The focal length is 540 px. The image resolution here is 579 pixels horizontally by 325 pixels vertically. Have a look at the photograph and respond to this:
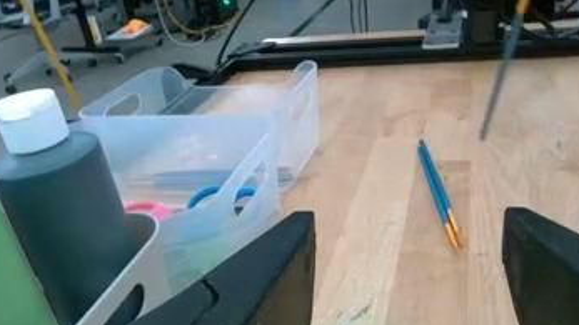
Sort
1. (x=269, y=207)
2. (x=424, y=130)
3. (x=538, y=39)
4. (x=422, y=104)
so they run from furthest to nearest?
(x=538, y=39) > (x=422, y=104) > (x=424, y=130) > (x=269, y=207)

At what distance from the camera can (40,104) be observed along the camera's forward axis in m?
0.264

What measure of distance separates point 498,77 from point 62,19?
4.016 m

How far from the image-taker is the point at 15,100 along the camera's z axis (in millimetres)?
269

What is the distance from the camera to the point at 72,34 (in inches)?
173.18

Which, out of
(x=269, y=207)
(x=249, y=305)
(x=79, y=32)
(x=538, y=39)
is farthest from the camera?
(x=79, y=32)

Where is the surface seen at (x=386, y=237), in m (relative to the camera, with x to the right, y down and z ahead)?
(0.072, 0.055, 0.395)

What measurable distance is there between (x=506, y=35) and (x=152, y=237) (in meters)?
0.578

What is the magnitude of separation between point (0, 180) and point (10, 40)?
19.071ft

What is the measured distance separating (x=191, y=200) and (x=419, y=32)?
49.4 cm

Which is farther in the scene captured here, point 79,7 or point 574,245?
point 79,7

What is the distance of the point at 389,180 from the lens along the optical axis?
1.525 feet

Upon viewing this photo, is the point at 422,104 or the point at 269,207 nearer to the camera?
the point at 269,207

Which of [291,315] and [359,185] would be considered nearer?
[291,315]

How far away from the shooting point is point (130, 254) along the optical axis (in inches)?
11.83

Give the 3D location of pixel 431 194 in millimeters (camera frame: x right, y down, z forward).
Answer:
(117, 26, 434)

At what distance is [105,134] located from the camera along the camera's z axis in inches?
19.18

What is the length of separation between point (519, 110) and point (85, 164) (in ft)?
1.432

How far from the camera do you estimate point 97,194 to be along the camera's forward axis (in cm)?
27.9

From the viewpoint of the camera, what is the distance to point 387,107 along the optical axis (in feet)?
1.997

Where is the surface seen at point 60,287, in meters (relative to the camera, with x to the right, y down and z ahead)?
(-0.113, 0.062, 0.289)

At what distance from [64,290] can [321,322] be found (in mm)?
143

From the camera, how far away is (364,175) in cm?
48.2
